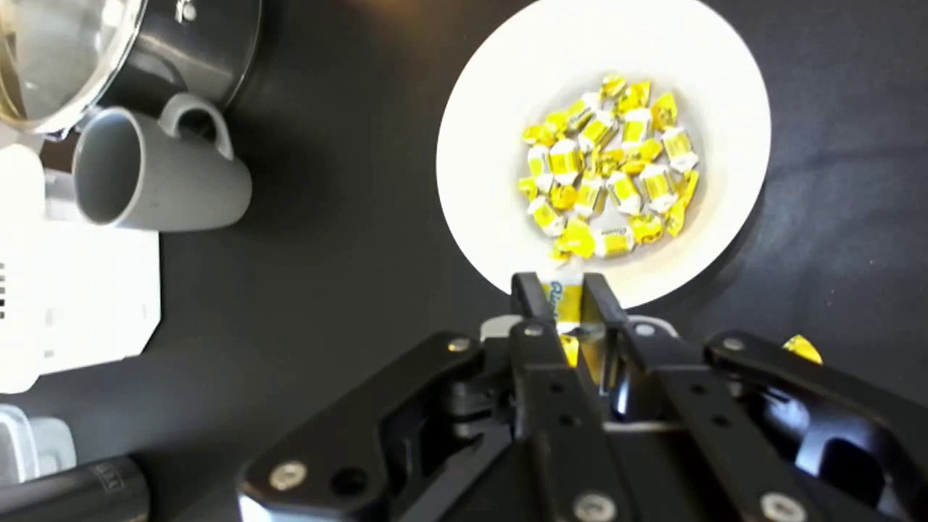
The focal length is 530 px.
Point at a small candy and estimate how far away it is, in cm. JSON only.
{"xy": [678, 143], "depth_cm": 29.0}
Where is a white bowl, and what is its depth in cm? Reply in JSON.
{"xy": [662, 40], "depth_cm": 26.5}
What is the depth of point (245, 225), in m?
0.475
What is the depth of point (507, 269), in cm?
29.2
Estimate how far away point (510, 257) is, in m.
0.306
